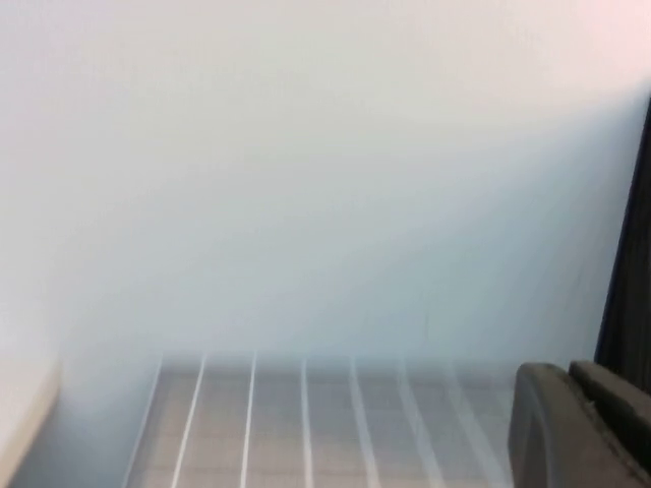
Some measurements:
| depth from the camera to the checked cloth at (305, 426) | 56.3cm |
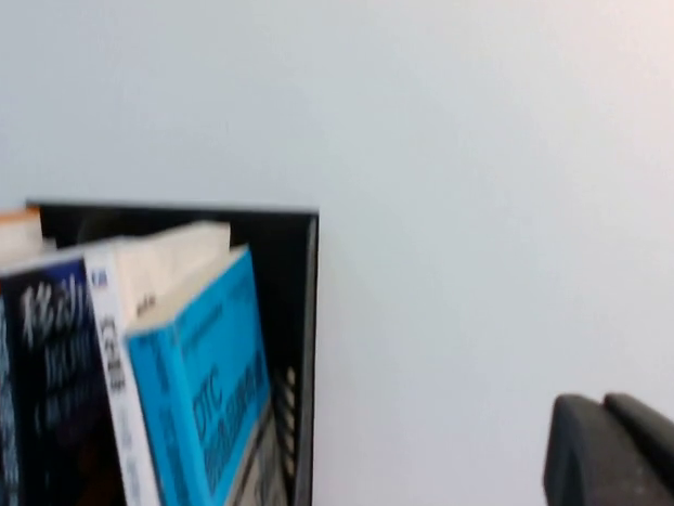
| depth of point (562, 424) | 10.9cm |
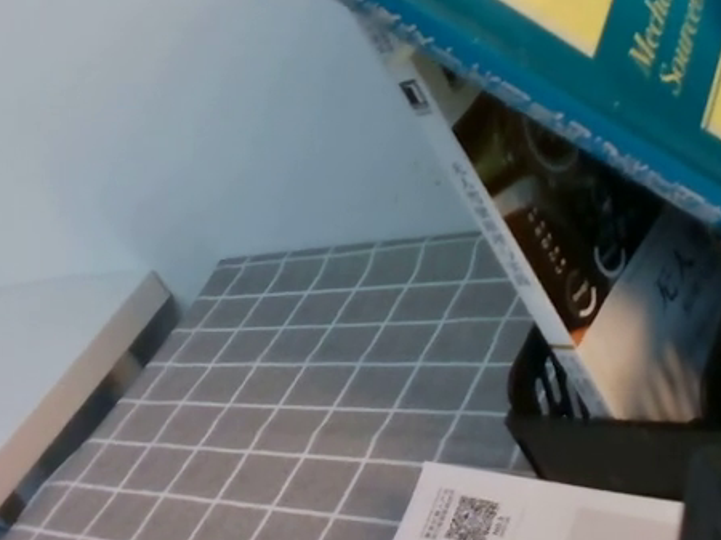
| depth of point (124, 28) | 73.0cm |
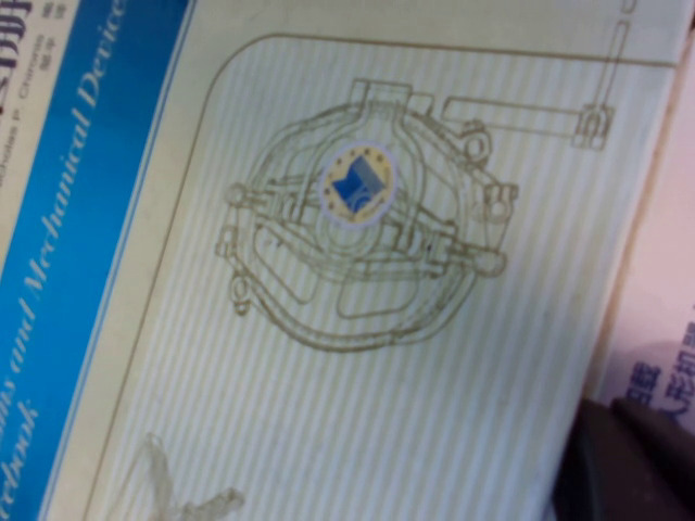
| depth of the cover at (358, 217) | 14.3cm |
